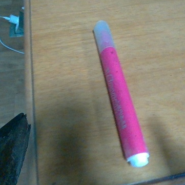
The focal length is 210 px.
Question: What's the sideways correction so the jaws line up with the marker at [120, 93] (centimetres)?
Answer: Right by 1.4 centimetres

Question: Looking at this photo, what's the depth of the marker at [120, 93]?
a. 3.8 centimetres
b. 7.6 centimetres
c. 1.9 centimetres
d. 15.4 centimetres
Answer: d.

